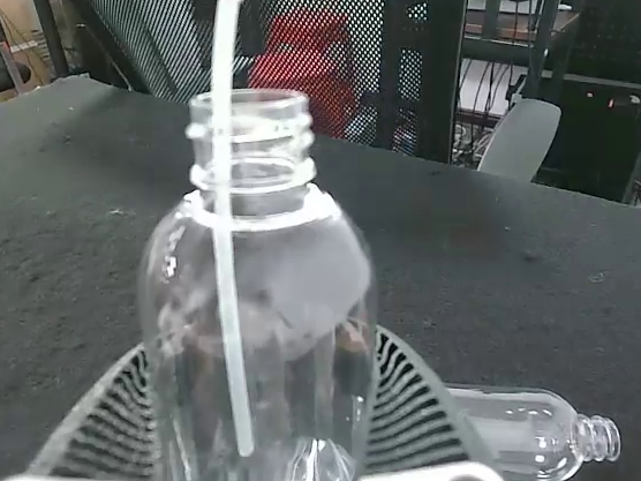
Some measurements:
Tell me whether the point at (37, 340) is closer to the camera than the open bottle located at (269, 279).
Nope.
